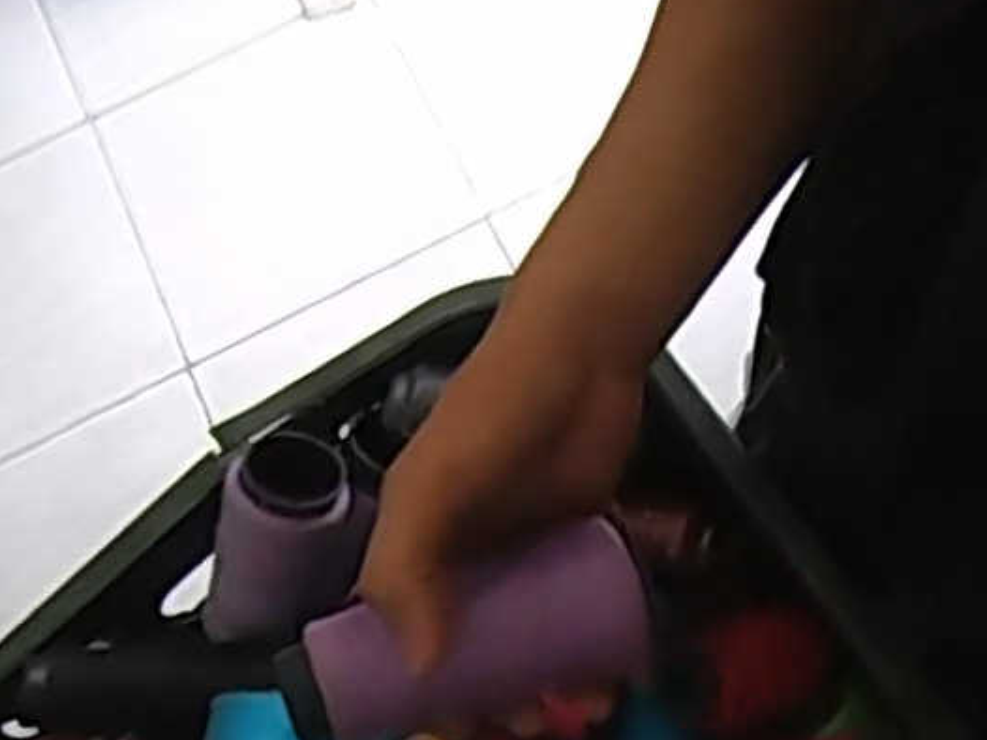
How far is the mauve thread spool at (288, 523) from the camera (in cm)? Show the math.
Opposite edges: (285, 430), (285, 637)
Actual size ≈ 9.4 cm
Size in the image = 637 − 430 = 207 px
Focal length ≈ 1310 px
Depth = focal length × actual size / size in the image = 1310 × 9.4 / 207 = 59.5 cm
